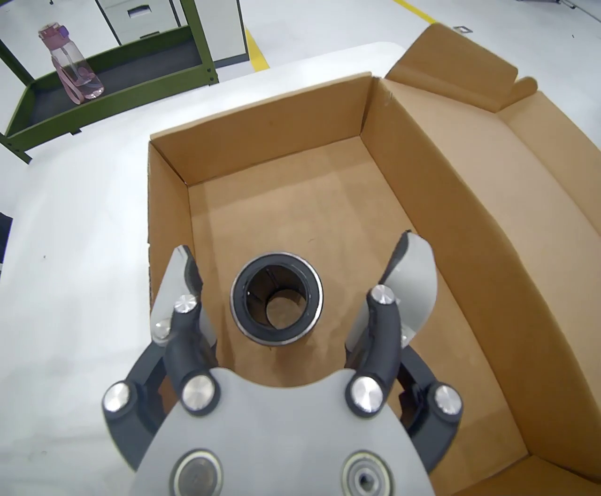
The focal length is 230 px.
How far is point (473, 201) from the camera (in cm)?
13.1
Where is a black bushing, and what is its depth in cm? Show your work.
Position in the image: (244, 305)
Endpoints: (230, 299), (323, 299)
Size in pixels = 323 - 230 = 93 px
Physical size ~ 4.9 cm
Distance = focal length * physical size / size in pixels = 230 * 4.9 / 93 = 12.1 cm
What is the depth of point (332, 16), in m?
1.513
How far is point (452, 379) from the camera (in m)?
0.146
